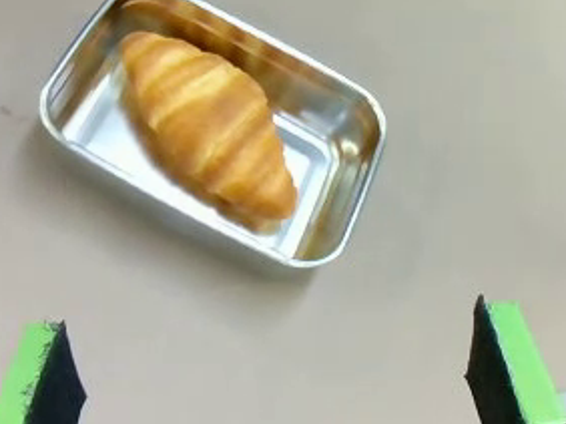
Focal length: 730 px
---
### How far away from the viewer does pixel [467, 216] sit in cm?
Around 49.8 centimeters

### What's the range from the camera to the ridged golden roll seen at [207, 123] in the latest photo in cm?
Around 41.1 centimeters

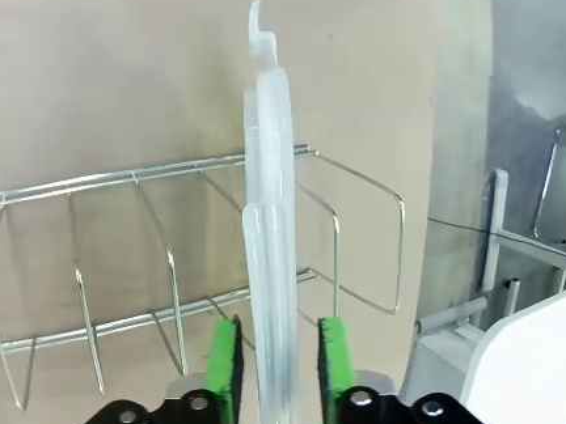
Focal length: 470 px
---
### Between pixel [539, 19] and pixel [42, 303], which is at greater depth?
Pixel [539, 19]

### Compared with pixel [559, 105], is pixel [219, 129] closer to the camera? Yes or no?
Yes

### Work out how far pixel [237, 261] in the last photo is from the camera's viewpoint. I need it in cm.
Around 30.0 centimeters

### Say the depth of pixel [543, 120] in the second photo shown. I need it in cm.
Around 172.4 centimeters

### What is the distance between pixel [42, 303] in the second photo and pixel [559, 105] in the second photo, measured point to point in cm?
Around 207.5 centimeters

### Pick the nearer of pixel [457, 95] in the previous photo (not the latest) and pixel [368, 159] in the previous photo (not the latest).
Pixel [368, 159] in the previous photo (not the latest)

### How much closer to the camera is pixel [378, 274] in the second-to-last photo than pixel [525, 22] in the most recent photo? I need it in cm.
111.1 centimeters

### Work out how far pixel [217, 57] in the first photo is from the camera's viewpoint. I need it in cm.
Around 42.9 centimeters

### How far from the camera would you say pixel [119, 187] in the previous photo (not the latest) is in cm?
Around 42.3 centimeters

